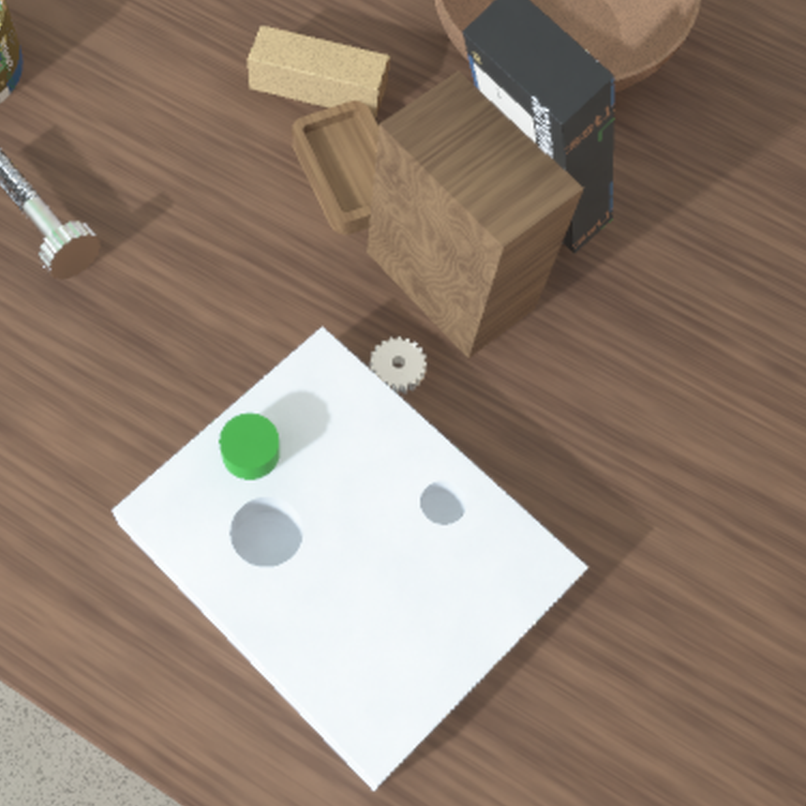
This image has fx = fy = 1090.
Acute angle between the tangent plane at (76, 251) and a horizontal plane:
89 deg
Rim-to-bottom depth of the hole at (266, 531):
28 millimetres
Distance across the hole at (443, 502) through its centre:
26 millimetres
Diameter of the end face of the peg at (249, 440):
34 millimetres
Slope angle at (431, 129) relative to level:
0 deg
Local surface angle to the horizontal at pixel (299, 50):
0 deg
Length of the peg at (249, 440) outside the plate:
19 millimetres
